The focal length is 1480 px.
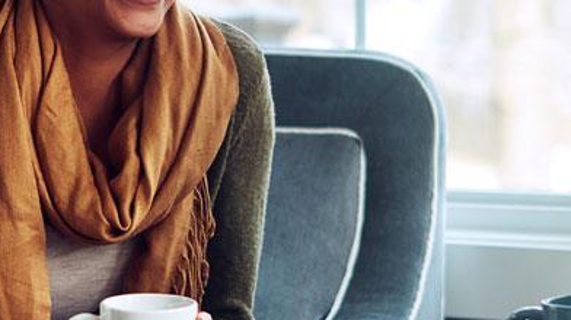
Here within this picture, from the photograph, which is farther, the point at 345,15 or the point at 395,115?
the point at 345,15

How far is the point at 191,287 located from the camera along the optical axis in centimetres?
178

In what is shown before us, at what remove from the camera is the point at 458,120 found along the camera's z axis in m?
2.67

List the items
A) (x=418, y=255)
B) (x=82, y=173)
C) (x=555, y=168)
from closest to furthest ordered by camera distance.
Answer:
(x=82, y=173), (x=418, y=255), (x=555, y=168)

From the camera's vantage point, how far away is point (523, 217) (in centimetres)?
253

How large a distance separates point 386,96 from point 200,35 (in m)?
0.44

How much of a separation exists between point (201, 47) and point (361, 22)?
88 cm

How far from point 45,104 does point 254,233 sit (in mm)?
300

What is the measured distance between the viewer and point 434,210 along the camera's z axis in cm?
214

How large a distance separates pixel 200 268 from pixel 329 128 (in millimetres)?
485

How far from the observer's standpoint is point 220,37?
185 centimetres

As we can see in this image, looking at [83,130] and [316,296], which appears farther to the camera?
[316,296]

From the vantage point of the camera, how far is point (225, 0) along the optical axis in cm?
277

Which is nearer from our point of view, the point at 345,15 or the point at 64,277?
the point at 64,277

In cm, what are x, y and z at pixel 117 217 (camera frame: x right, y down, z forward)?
(-19, 7, 169)

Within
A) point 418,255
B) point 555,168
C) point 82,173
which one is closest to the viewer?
point 82,173

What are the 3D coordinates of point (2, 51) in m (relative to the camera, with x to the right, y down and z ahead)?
(-0.32, -0.12, 1.72)

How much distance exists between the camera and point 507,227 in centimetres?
254

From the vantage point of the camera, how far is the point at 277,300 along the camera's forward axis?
2135 mm

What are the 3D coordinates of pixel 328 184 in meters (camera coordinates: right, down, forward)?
(0.06, 0.04, 2.16)

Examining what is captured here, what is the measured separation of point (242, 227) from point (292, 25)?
3.16 ft

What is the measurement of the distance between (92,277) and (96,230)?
10 centimetres

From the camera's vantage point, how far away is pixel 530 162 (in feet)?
8.59
